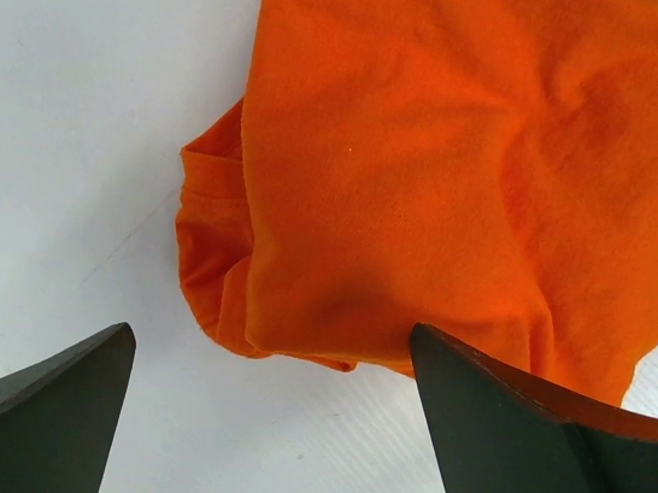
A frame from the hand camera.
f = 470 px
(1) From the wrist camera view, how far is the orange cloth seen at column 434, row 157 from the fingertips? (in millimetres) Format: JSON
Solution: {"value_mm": 77}
